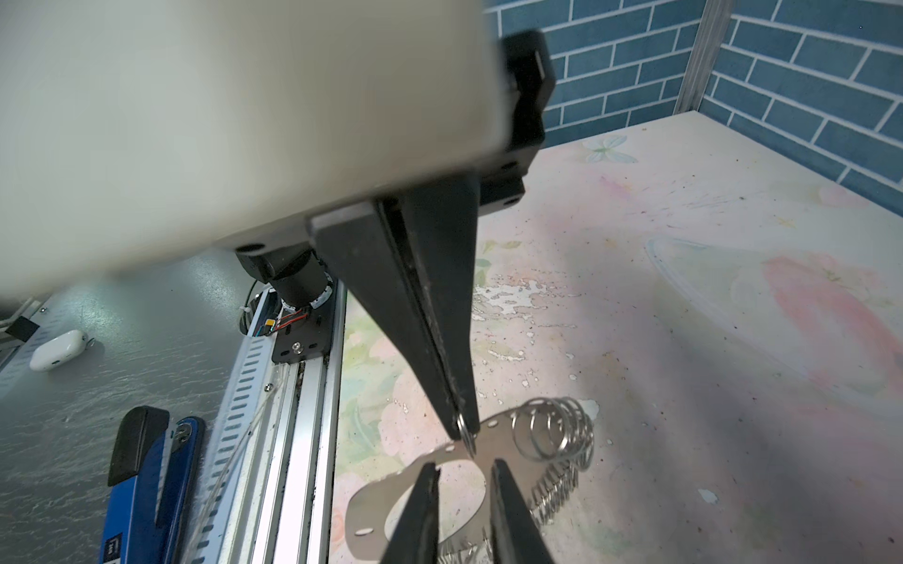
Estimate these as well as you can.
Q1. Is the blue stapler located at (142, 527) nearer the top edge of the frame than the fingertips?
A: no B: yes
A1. A: no

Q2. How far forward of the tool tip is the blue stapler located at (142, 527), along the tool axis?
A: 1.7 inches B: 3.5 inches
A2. B: 3.5 inches

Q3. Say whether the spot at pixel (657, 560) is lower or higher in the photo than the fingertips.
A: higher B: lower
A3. B: lower

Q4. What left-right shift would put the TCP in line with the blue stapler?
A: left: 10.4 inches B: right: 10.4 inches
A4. A: left: 10.4 inches

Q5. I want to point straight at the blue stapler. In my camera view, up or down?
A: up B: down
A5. B: down

